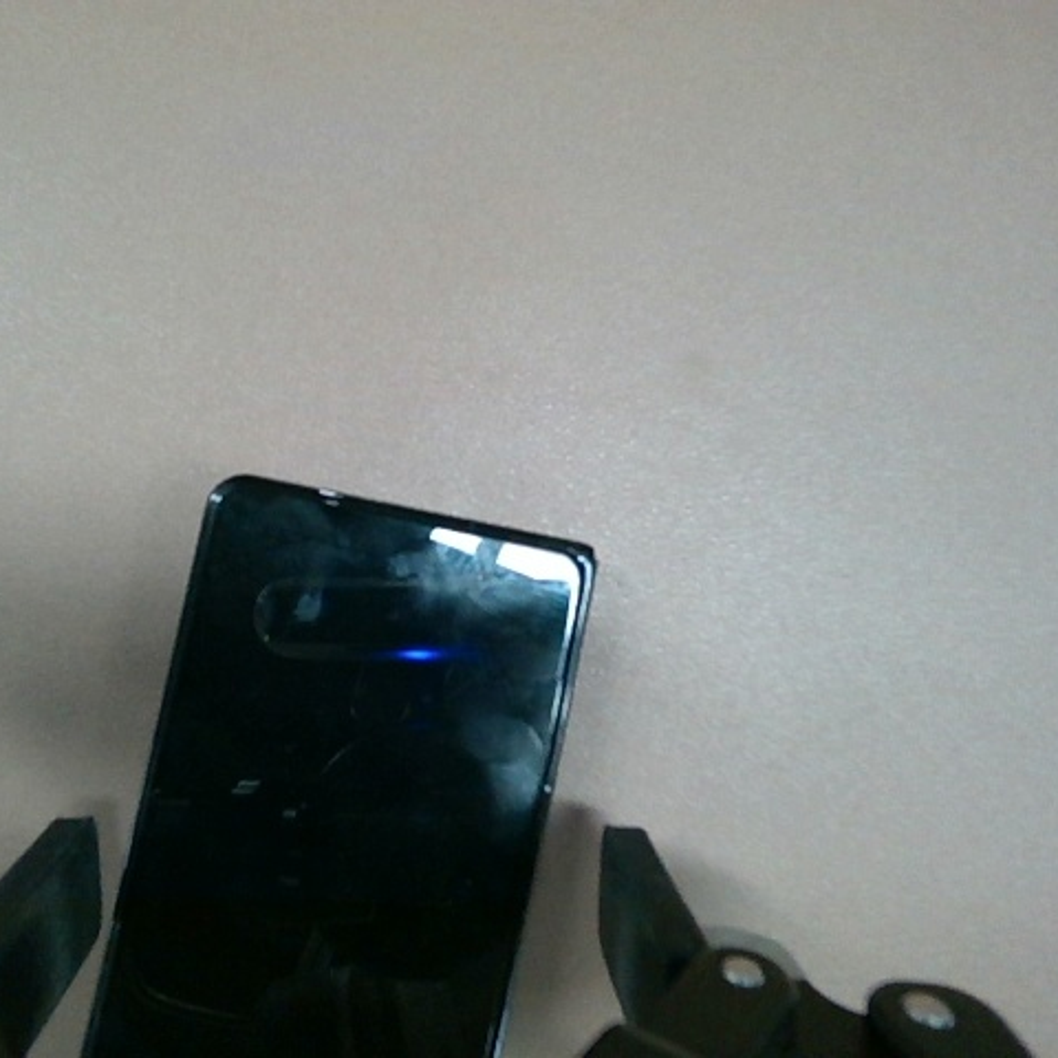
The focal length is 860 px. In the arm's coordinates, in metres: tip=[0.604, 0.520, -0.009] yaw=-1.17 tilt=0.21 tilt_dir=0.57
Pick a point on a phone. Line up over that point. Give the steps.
Phone: pixel (353, 772)
Where the gripper would land: (357, 842)
Offset right in the picture ≈ 0.002 m
Offset up in the picture ≈ 0.018 m
Picture right, in the arm's axes = (cos(yaw), sin(yaw)) = (cos(-1.17), sin(-1.17)) = (0.390, -0.921)
Picture up, in the arm's axes = (-sin(yaw), cos(yaw)) = (0.921, 0.390)
Move = offset right × picture right + offset up × picture up = 0.002 × (0.390, -0.921) + 0.018 × (0.921, 0.390) = (0.017, 0.005) m
Goal = tip + move = (0.604, 0.520) + (0.017, 0.005) = (0.621, 0.525) m
Distance to move = √(0.017² + 0.005²) = 0.018 m
Already lined up (within 0.02 m)? 0.018 < 0.02, so yes
